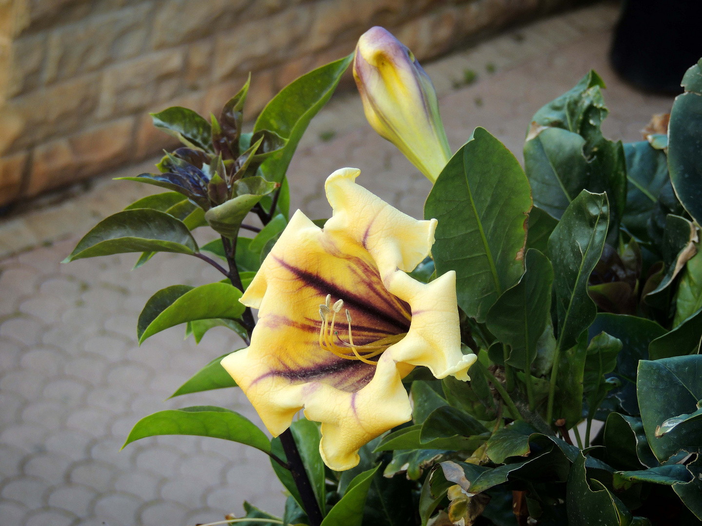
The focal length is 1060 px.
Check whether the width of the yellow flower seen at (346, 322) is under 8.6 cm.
nope
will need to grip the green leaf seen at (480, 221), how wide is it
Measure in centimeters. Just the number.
6.3
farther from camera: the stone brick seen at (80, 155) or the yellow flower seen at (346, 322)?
stone brick
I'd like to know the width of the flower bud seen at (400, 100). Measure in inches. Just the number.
2.0
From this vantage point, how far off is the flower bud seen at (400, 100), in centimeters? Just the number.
71.6
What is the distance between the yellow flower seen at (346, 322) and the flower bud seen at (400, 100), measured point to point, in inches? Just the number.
6.1
